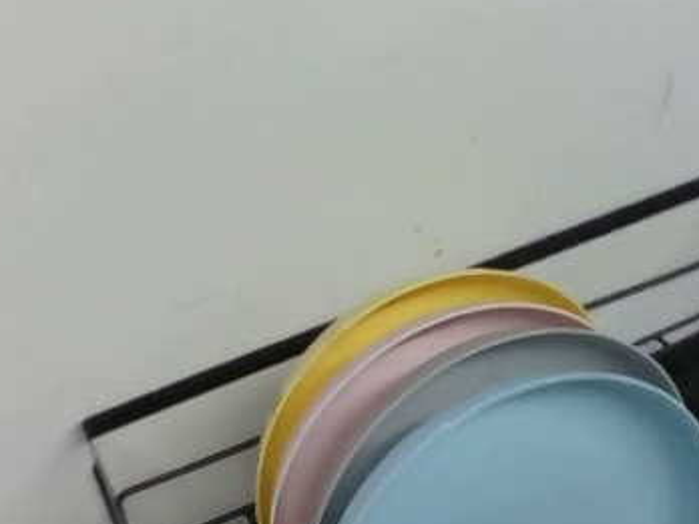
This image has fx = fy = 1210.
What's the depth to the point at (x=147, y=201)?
About 57.5 cm.
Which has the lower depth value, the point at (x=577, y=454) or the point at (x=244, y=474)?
The point at (x=577, y=454) is the nearer one.
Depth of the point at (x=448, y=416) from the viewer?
About 49.8 cm.
